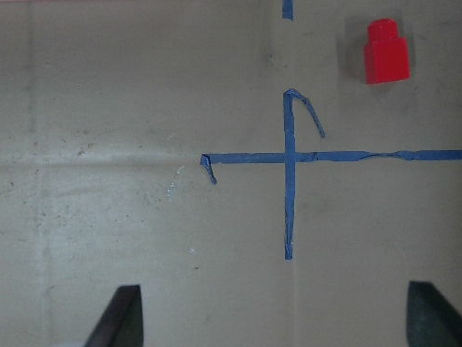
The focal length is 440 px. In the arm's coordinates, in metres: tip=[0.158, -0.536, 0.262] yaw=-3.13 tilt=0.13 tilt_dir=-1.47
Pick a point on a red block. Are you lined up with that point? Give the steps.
Red block: at (386, 52)
Going straight down, the gripper lands at: (256, 197)
Error right in the image ≈ 0.119 m
Error up in the image ≈ 0.135 m
Image right, in the arm's axes = (cos(yaw), sin(yaw)) = (cos(-3.13), sin(-3.13)) = (-1.000, -0.012)
Image up, in the arm's axes = (-sin(yaw), cos(yaw)) = (0.012, -1.000)
Move = error right × image right + error up × image up = 0.119 × (-1.000, -0.012) + 0.135 × (0.012, -1.000) = (-0.117, -0.136) m
Goal = tip + move = (0.158, -0.536) + (-0.117, -0.136) = (0.041, -0.672) m
Length of the move = √((-0.117)² + (-0.136)²) = 0.179 m
Lined up (within 0.02 m)? 0.179 ≥ 0.02, so no
